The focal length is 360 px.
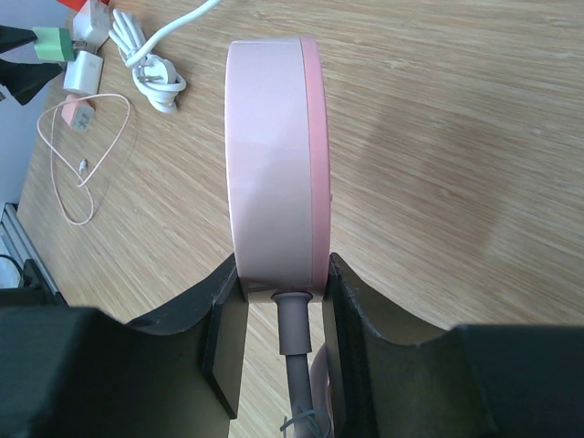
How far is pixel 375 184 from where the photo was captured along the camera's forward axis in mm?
250

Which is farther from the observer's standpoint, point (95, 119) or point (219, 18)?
point (95, 119)

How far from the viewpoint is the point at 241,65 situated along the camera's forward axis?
102 millimetres

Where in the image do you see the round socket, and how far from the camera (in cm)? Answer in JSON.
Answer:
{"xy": [275, 164], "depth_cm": 9.5}

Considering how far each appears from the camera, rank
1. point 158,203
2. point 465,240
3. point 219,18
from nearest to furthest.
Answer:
point 465,240
point 219,18
point 158,203

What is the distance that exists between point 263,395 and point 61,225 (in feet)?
1.540

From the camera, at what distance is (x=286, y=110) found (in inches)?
3.79

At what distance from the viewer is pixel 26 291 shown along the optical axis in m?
0.561

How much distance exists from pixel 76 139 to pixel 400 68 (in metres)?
0.530

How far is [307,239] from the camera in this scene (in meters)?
0.101

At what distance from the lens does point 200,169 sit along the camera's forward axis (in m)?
0.368

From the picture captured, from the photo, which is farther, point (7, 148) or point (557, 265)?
point (7, 148)

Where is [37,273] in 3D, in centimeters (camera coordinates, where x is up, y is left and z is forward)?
(-9.4, 43.7, 60.4)

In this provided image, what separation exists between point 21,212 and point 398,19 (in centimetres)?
77.0

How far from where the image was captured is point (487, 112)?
0.210 metres

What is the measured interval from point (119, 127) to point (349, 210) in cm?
37.2

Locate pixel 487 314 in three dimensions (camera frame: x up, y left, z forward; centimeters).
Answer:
(-5.5, -11.1, 20.2)

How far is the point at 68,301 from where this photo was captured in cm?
53.9
